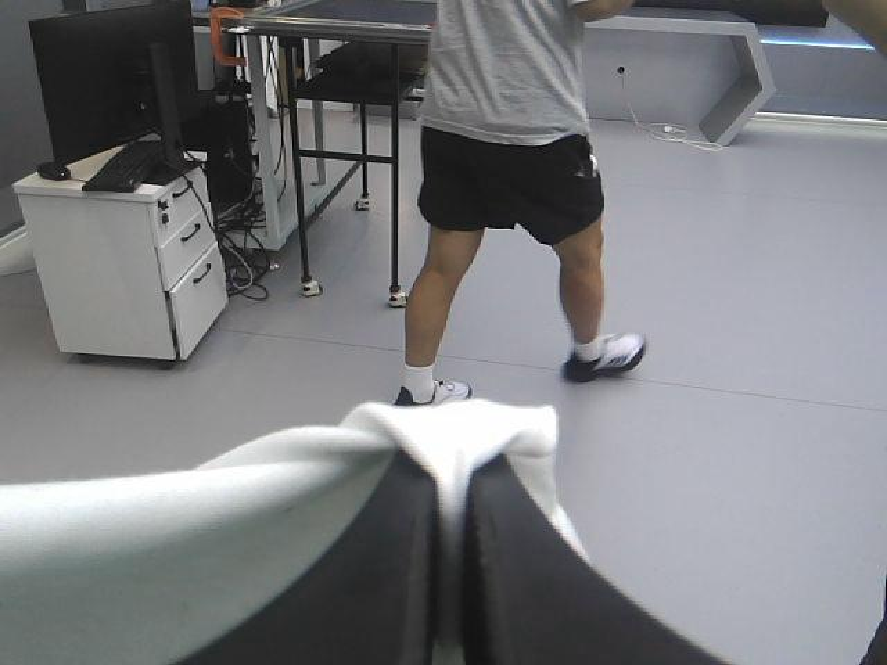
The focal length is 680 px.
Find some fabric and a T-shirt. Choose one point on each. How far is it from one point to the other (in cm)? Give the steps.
Fabric: at (481, 186), depth ≈ 155.2 cm
T-shirt: at (506, 82), depth ≈ 142.0 cm
Gap across the image ≈ 19.7 cm
Depth gap = 155.2 - 142.0 = 13.2 cm
Straight-line distance = sqrt(gap across the image^2 + depth gap^2) = sqrt(19.7^2 + 13.2^2) = 23.7 cm
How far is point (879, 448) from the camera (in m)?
1.93
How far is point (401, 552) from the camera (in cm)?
8.0
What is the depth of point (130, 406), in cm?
201.2
